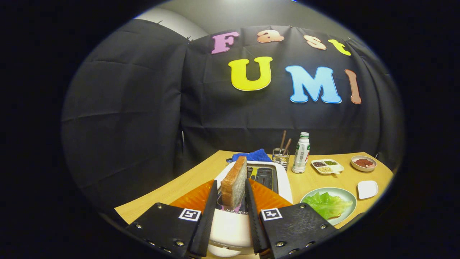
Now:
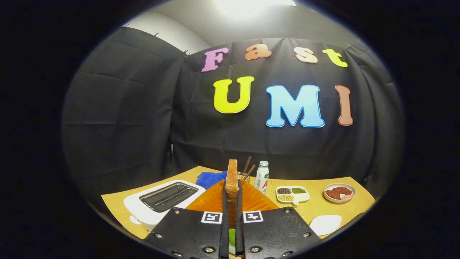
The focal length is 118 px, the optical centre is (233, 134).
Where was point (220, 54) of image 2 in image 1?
[231, 37]
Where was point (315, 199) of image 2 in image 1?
[347, 170]
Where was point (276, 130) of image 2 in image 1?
[300, 105]
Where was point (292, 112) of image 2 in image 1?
[313, 89]
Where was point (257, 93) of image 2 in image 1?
[275, 72]
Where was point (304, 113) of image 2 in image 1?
[324, 90]
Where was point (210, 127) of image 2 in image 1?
[230, 107]
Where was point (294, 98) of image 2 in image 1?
[313, 77]
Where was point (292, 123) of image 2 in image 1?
[314, 99]
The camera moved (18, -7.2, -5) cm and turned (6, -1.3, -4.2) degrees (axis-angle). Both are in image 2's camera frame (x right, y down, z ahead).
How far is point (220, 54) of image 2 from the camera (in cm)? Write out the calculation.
Same point in image 1: (231, 37)
Lens distortion: too large to triangulate
Depth ≈ 84.8 cm
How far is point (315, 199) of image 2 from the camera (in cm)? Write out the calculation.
Same point in image 1: (347, 170)
Lens distortion: too large to triangulate
Depth ≈ 36.3 cm
